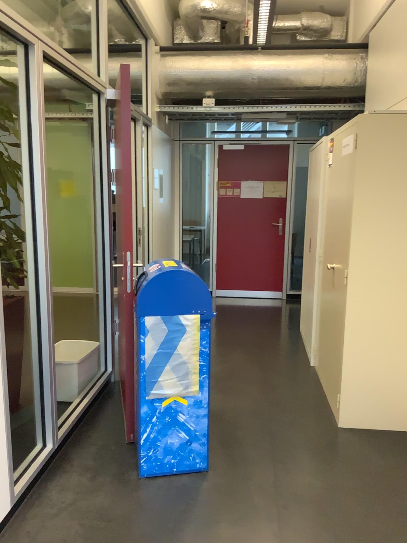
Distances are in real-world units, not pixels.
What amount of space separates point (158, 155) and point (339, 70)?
2.02 meters

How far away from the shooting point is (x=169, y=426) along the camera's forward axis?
2.30 m

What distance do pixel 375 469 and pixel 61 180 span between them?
2.59 m

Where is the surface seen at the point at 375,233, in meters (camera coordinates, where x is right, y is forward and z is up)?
(0.99, 2.58, 0.18)

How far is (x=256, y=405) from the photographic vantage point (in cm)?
309

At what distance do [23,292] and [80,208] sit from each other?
762 millimetres

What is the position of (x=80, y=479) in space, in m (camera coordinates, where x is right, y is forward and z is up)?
(-0.61, 2.26, -1.07)

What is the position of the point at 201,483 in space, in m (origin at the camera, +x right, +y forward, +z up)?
(-0.01, 2.25, -1.09)

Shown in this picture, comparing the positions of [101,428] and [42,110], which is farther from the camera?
[101,428]

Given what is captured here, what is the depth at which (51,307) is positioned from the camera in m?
2.50

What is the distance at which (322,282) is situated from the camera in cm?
334

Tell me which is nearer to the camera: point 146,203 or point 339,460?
point 339,460

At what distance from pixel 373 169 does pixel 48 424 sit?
2260 mm

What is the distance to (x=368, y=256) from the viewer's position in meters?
2.63

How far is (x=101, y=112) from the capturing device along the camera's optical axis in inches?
123

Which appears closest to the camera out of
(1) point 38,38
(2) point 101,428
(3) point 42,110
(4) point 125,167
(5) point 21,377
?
(1) point 38,38

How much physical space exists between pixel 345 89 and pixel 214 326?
9.30ft

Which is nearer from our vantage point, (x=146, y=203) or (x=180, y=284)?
(x=180, y=284)

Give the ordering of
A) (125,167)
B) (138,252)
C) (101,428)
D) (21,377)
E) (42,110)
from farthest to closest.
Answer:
(138,252) > (125,167) > (101,428) > (21,377) > (42,110)

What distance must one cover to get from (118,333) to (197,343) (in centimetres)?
128

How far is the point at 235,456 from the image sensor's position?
249cm

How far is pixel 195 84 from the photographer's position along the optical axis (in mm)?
4723

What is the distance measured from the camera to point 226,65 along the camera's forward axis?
4.64 meters
